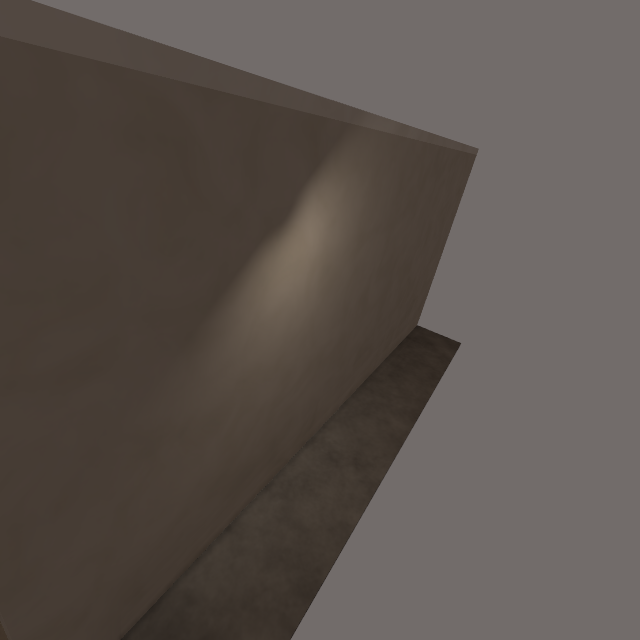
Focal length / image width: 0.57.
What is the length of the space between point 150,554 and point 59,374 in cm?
123.6

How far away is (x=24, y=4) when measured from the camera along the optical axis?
68.7 cm

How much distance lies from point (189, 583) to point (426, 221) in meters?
3.525

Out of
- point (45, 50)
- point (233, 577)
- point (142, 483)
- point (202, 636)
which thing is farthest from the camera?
point (233, 577)

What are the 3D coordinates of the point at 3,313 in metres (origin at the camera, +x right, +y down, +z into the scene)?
(-0.728, -0.015, 0.853)

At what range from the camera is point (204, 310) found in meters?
1.436

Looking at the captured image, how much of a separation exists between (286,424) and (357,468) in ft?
2.771

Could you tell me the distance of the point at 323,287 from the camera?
2282 mm

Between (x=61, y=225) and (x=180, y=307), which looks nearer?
(x=61, y=225)

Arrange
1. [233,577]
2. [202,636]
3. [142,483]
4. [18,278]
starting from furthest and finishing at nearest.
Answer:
[233,577], [202,636], [142,483], [18,278]

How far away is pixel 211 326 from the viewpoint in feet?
4.951

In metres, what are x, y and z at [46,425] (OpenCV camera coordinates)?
(-0.778, 0.300, 1.054)

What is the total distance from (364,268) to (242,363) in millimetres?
1328

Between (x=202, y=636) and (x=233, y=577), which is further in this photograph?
(x=233, y=577)

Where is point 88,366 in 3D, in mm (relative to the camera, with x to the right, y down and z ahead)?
(-684, 137, 1096)

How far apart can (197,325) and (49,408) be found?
0.536 m

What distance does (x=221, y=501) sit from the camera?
222.4 centimetres

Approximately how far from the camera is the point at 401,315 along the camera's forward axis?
14.762 feet

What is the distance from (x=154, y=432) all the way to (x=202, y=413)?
26.0 cm

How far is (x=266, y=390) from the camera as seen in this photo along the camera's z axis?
7.093 ft

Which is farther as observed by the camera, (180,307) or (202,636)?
(202,636)

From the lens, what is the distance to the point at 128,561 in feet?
5.413

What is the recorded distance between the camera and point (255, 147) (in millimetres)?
1331
